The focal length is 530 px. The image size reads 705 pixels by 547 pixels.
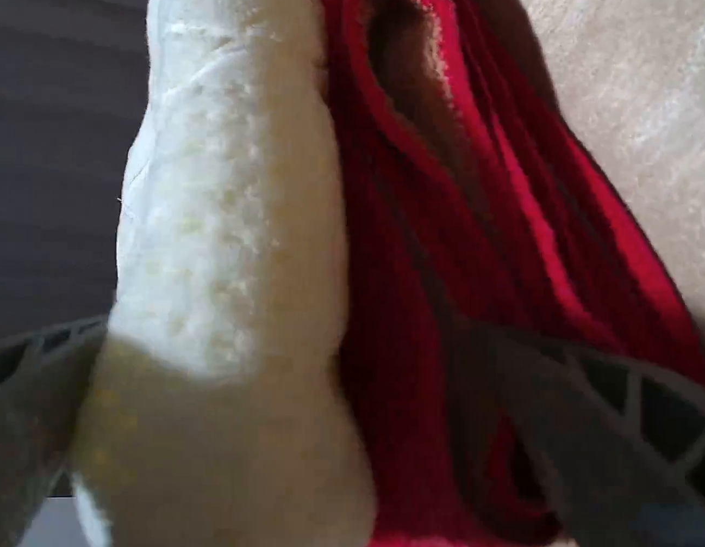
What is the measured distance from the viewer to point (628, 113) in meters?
0.11

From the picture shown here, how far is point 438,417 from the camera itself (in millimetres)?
96

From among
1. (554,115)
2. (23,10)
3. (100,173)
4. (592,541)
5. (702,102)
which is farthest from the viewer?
(100,173)

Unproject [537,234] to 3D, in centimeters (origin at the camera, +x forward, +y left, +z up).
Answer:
(11.0, -3.8, 0.7)

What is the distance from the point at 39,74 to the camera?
91.6 centimetres

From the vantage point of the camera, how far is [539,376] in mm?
87

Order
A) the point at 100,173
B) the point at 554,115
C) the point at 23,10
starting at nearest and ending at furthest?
the point at 554,115 → the point at 23,10 → the point at 100,173

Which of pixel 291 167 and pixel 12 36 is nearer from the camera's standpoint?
pixel 291 167

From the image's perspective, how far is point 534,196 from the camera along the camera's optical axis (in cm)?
11.8

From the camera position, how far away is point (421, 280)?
10.8cm

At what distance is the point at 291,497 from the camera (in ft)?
0.30

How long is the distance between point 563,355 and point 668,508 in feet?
0.10

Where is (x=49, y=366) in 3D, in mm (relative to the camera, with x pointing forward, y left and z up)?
(84, 49, -16)

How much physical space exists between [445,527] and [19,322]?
193.8cm

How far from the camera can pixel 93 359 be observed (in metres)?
0.10

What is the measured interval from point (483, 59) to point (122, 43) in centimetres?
98.1

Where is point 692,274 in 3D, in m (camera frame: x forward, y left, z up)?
(0.103, -0.067, -0.001)

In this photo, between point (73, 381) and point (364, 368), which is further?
point (364, 368)

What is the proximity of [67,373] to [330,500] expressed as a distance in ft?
0.17

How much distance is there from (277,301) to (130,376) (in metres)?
0.03

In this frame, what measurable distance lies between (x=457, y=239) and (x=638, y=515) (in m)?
0.06

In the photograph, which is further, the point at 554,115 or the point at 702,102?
the point at 554,115

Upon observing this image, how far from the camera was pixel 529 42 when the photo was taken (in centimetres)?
13.9
